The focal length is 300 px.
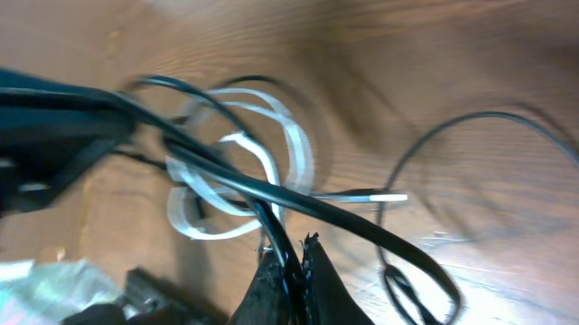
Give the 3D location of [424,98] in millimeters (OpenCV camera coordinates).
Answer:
(129, -61, 281)

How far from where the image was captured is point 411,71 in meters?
0.292

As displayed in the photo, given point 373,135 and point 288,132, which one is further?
point 288,132

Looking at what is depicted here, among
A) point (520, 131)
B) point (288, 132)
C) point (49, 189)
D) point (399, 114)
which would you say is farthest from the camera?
point (288, 132)

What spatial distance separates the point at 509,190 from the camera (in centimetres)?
23.2

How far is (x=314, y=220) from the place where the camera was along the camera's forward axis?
0.346 meters

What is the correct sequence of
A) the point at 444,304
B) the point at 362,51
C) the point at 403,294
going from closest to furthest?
the point at 444,304
the point at 403,294
the point at 362,51

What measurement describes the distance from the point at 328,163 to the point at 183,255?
0.323 m

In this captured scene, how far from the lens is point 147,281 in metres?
0.539

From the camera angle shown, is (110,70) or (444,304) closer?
(444,304)

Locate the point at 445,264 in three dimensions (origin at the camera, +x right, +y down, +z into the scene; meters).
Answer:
(0.135, 0.088, 0.254)

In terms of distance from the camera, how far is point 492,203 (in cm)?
23.8

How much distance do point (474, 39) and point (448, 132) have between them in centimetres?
8.4

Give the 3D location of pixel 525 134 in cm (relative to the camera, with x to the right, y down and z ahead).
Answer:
(18.4, -2.2, 22.9)

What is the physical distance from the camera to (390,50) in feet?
1.011

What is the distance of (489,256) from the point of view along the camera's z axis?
23.6cm

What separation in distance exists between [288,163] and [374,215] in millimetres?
129

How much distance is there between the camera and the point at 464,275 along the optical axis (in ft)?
0.803

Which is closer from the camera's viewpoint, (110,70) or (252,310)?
(252,310)

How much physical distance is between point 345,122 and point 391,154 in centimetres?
6.5

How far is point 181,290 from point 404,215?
400 mm

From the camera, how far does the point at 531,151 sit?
22.6cm

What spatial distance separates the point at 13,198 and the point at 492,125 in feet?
1.077
